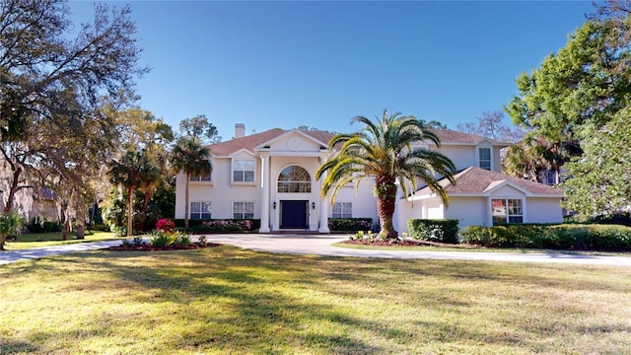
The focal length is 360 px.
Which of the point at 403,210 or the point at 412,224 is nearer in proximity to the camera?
the point at 412,224

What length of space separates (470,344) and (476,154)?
83.8ft

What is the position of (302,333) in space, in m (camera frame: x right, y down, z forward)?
(-0.17, 1.96, 4.47)

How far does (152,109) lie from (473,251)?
30852 mm

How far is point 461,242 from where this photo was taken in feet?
56.2

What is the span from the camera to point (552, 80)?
23.6 m

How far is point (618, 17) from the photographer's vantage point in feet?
60.6

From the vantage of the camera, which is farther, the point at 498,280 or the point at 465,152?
the point at 465,152

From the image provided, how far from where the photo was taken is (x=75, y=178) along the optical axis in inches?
582

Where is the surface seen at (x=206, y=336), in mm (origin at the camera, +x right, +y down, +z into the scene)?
(-1327, 1939, 4332)

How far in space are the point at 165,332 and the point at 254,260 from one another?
6.58 m

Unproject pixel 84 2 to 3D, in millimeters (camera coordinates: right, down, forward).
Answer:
(-9590, -7259, 14758)

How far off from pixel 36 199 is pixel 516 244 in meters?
22.9

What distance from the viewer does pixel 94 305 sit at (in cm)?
570

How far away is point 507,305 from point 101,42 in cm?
1615

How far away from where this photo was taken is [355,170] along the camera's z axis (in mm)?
17922

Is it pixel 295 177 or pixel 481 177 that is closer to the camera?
pixel 481 177

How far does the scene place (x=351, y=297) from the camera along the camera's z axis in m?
6.35

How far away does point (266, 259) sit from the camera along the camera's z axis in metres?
11.3

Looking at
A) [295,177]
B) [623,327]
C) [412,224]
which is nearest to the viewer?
[623,327]

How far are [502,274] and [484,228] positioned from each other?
7.85 meters

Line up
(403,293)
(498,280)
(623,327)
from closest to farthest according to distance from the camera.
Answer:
(623,327), (403,293), (498,280)

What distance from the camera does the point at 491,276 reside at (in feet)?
28.4
